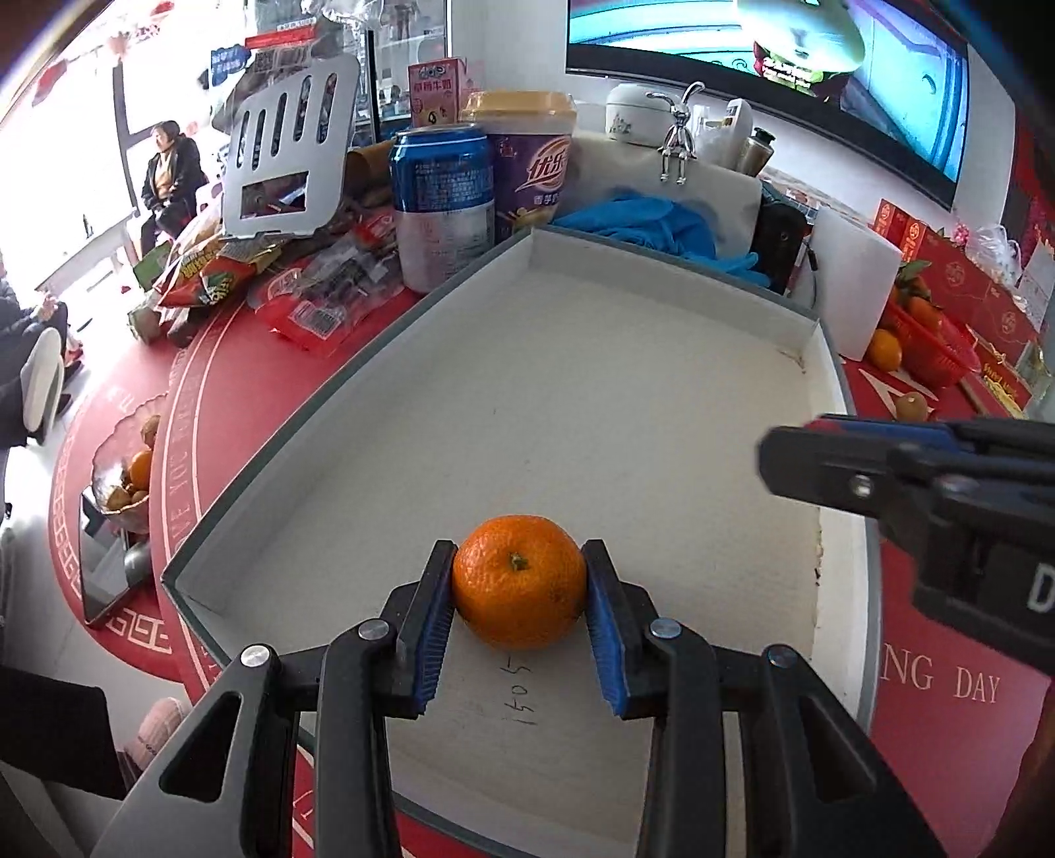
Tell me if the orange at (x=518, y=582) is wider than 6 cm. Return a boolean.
False
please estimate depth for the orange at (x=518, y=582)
9 cm.
